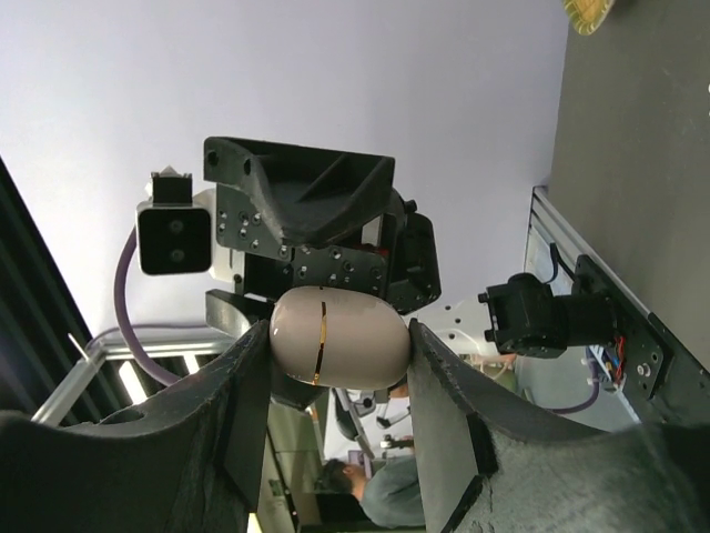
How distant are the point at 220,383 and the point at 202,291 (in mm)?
831

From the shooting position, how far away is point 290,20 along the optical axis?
2.034 ft

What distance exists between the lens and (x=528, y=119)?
0.685 meters

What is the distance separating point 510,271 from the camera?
83.9cm

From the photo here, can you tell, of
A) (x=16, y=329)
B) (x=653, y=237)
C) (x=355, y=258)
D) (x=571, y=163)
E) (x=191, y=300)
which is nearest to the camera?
(x=355, y=258)

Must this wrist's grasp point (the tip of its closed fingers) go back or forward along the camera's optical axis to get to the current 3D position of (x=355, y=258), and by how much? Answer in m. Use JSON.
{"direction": "forward", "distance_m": 0.068}

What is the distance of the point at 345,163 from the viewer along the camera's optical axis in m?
0.193

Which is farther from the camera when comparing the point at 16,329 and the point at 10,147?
the point at 16,329

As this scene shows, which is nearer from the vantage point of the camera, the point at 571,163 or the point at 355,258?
the point at 355,258

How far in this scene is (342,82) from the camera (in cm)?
66.3

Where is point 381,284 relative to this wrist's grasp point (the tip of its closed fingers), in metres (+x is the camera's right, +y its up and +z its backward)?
(0.017, 0.013, -0.066)

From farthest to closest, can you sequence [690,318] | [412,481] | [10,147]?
[412,481], [10,147], [690,318]

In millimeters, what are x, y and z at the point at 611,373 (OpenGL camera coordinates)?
(311, -125, -522)

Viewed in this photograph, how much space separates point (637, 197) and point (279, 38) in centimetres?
51.8

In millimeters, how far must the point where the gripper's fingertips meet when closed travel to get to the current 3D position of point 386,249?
82

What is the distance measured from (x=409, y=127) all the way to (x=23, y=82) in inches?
23.82

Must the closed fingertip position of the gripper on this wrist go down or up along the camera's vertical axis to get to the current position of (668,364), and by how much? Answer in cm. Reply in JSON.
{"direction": "down", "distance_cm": 7.2}

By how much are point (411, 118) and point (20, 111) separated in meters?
0.626

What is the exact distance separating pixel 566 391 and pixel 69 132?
2.954 ft

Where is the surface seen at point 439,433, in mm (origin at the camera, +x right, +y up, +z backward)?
(18, -35, -93)

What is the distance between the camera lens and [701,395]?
0.377m

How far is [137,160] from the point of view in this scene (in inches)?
28.70

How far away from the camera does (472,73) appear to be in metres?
0.653

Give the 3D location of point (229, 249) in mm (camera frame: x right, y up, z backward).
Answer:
(-74, 12, -255)

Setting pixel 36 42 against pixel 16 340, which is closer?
pixel 36 42

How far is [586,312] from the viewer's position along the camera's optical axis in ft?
1.612

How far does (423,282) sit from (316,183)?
182 millimetres
